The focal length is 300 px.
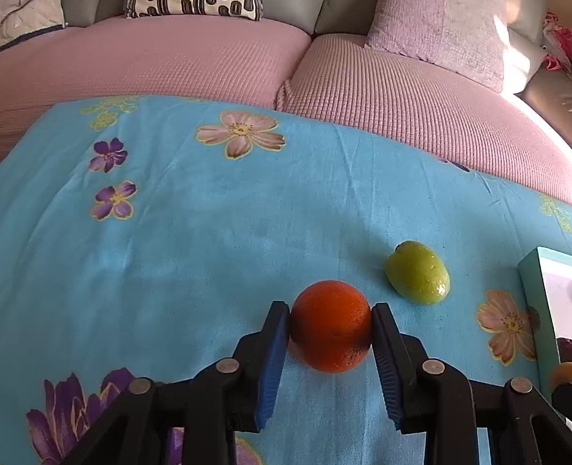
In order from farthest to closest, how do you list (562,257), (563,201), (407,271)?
(563,201) → (562,257) → (407,271)

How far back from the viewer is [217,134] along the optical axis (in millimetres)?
283

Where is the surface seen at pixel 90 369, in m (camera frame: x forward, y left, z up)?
(0.140, 0.123, -0.082)

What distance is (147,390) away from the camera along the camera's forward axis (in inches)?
2.76

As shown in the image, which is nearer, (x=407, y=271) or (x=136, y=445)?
(x=136, y=445)

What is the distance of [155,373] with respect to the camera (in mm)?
150

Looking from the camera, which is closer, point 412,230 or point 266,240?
point 266,240

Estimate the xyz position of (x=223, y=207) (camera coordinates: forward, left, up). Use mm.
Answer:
(231, 49, 20)

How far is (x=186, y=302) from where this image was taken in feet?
0.596

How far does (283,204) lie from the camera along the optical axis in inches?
9.50

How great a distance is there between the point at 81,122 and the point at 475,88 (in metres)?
0.736

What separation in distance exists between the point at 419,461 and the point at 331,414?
6.6cm

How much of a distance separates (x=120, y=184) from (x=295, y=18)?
2.465 ft

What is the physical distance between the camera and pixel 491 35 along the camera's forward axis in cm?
49.4

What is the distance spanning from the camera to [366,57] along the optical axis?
0.520 metres

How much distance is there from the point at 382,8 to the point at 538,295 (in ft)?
2.273

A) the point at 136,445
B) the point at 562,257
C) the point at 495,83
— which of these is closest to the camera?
the point at 136,445

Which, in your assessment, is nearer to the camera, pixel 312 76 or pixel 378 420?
pixel 378 420

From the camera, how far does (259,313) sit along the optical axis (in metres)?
0.185

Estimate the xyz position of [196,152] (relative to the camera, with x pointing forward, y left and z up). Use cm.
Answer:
(26.3, 8.5, 7.4)

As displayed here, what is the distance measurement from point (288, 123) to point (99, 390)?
29.7cm

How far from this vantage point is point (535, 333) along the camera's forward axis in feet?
0.597

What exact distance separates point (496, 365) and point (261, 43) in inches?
24.61
